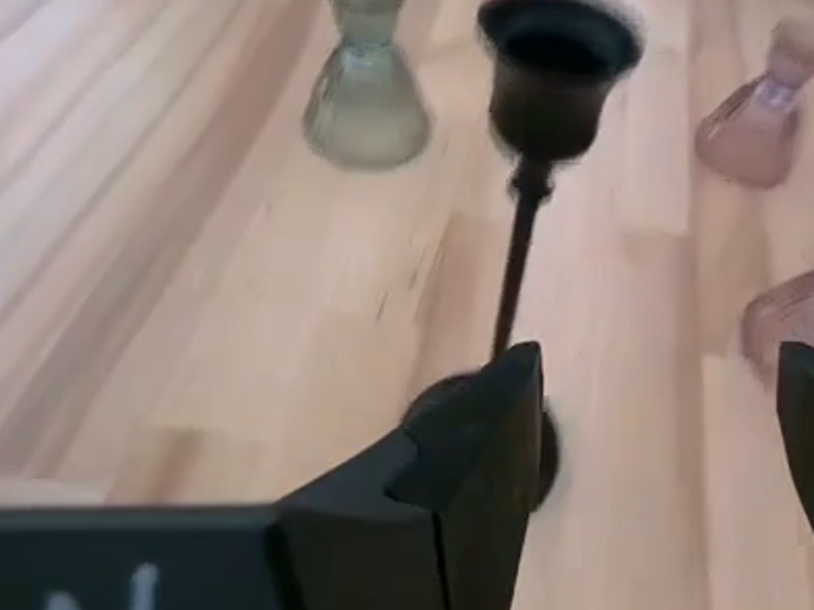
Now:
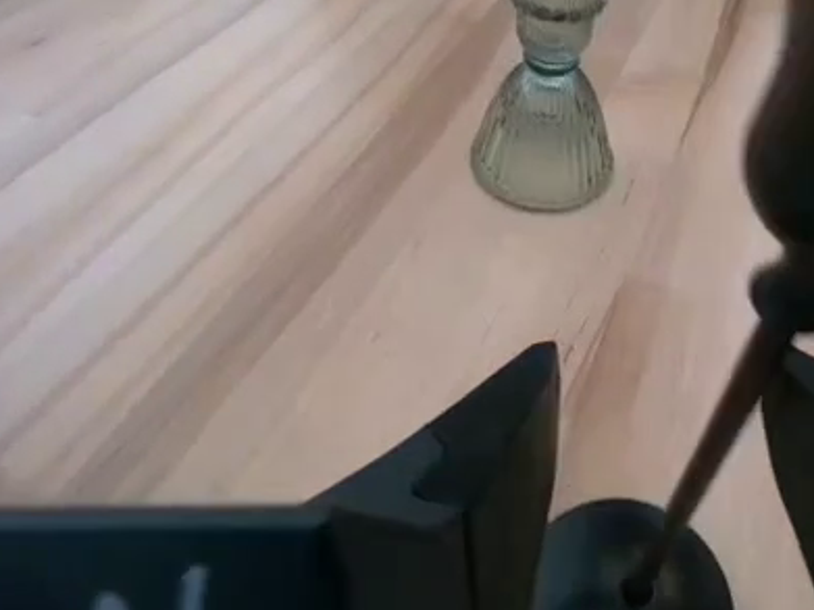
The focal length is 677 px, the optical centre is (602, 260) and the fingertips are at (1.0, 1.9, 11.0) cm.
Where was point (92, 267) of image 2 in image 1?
out of view
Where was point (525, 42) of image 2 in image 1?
[343, 31]
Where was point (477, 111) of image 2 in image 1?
[303, 89]
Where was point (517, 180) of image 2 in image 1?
[349, 145]
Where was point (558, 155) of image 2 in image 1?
[382, 120]
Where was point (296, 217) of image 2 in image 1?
[151, 196]
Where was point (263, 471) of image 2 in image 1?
[172, 406]
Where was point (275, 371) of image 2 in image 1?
[163, 327]
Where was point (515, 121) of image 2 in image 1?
[340, 96]
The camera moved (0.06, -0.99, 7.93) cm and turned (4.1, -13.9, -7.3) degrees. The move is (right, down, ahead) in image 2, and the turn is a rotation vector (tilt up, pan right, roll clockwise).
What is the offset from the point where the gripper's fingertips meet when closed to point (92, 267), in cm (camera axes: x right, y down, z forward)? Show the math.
Match in image 1: out of view, so can't triangulate
Depth by eye ~ 25.8 cm
Right of the camera ~ -19.7 cm
Down from the camera ~ 0.3 cm
Offset = (right, down, depth) - fingertips = (-19.7, 0.3, 25.8) - (1.0, 1.9, 11.0) = (-20.7, -1.6, 14.8) cm
Between the fingers? no
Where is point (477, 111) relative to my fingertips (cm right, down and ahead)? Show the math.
Match in image 1: (303, 89)
Lens distortion: small, but there's too little parallax to triangulate reliably
Depth by eye ~ 35.0 cm
Right of the camera = (x - centre x) * depth / focal length = (477 - 602) * 35.0 / 677 = -6.5 cm
Down from the camera = (y - centre y) * depth / focal length = (111 - 260) * 35.0 / 677 = -7.7 cm
Offset = (right, down, depth) - fingertips = (-6.5, -7.7, 35.0) - (1.0, 1.9, 11.0) = (-7.5, -9.6, 24.0) cm
Between the fingers? no
